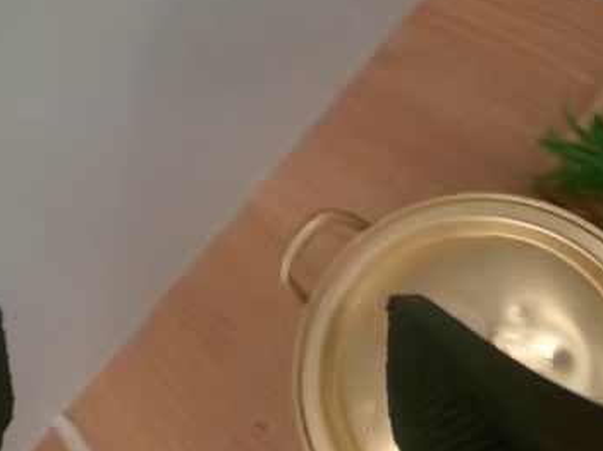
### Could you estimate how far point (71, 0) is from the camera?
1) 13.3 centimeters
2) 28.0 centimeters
2

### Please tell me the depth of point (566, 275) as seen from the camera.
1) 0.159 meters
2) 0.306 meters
2

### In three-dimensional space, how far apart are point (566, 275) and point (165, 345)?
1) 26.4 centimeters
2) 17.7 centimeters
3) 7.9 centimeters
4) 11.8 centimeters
1

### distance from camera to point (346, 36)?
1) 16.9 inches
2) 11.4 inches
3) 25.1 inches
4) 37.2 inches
1

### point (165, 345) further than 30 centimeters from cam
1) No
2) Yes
2

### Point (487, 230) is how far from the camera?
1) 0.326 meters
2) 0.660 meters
1

